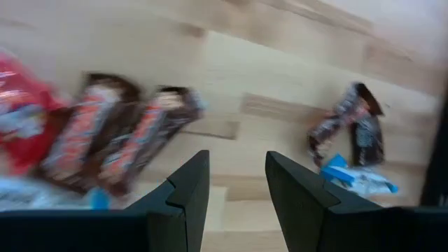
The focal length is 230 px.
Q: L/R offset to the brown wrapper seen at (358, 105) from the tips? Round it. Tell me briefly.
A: 12 cm right to line up with the brown wrapper seen at (358, 105).
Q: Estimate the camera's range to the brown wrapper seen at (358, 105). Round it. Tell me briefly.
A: The depth is 22 cm.
